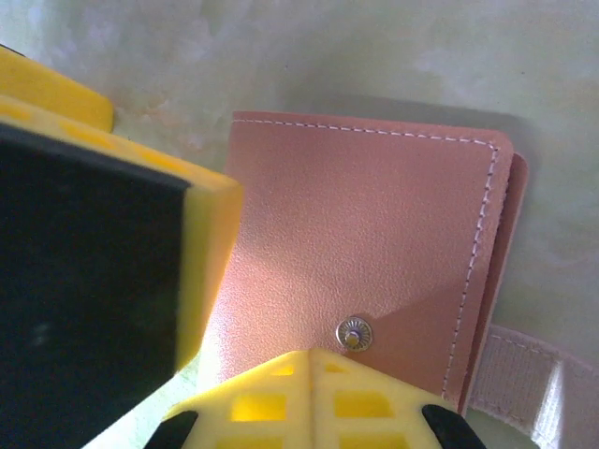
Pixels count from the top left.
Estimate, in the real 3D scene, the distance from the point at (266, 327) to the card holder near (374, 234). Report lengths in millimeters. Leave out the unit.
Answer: 39
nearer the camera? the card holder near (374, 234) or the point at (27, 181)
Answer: point at (27, 181)
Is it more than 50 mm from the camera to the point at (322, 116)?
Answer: Yes.
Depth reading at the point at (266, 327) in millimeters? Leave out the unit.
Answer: 98
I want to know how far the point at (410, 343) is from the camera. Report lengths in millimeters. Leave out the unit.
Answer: 85
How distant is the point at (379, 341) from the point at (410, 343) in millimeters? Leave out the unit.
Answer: 7
